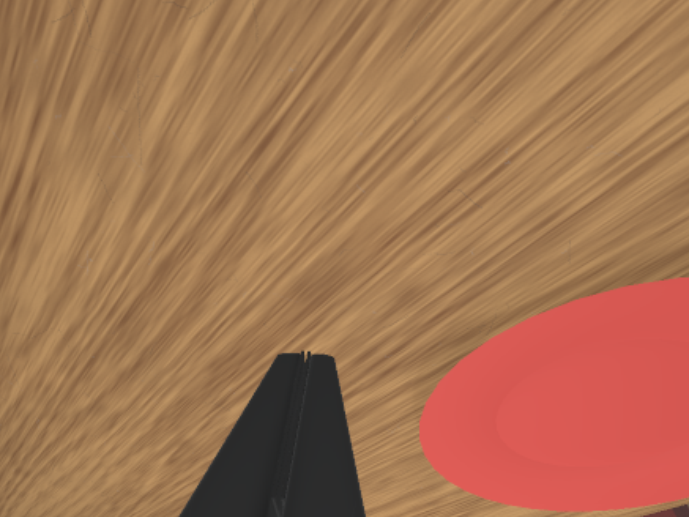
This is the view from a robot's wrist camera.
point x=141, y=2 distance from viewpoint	12.3 centimeters
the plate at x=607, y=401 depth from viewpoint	22.8 centimeters
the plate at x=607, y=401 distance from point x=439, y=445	11.3 centimeters
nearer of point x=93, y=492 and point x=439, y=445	point x=439, y=445
